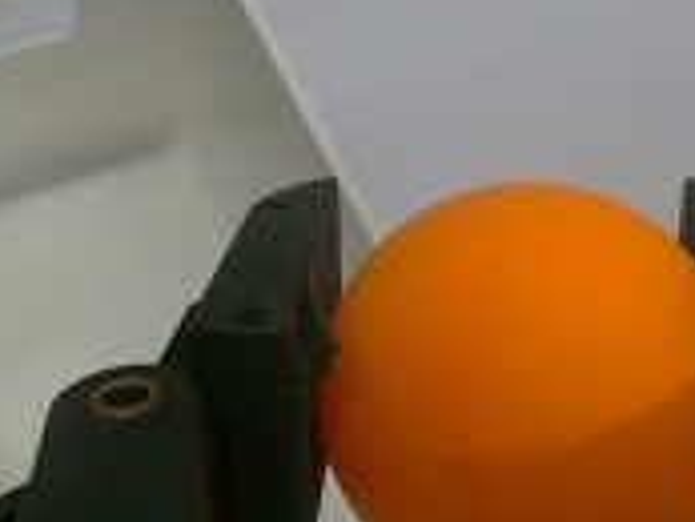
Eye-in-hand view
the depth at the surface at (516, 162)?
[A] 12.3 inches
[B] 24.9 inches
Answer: [A] 12.3 inches
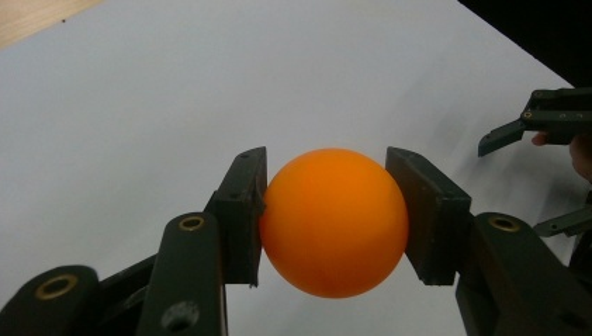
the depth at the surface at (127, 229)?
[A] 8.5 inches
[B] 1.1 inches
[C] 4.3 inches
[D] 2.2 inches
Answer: [A] 8.5 inches
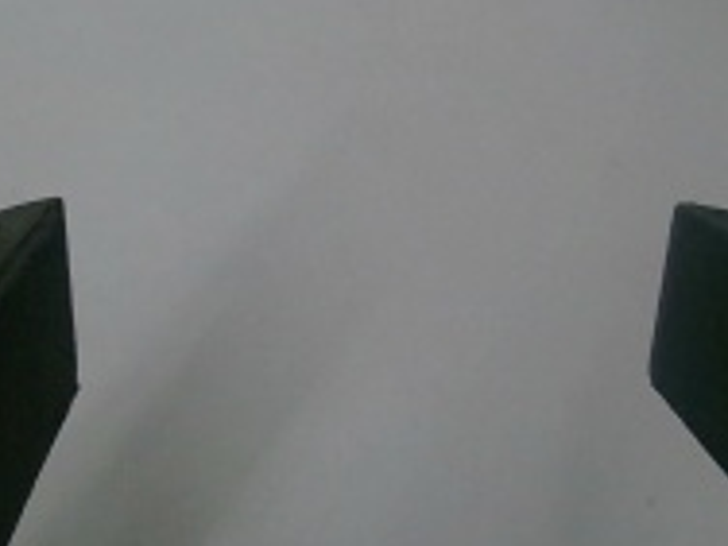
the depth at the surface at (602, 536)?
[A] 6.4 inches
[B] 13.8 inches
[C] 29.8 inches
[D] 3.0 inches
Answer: [A] 6.4 inches
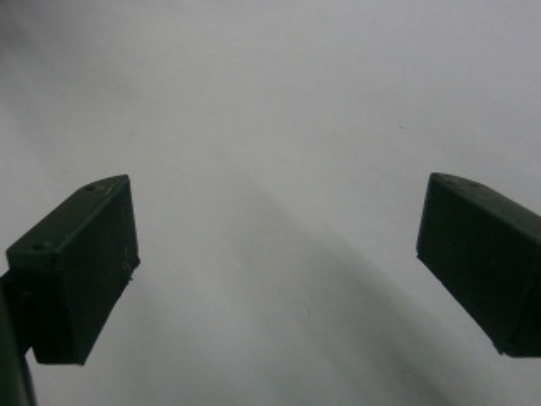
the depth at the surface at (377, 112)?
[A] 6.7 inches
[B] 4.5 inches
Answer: [A] 6.7 inches
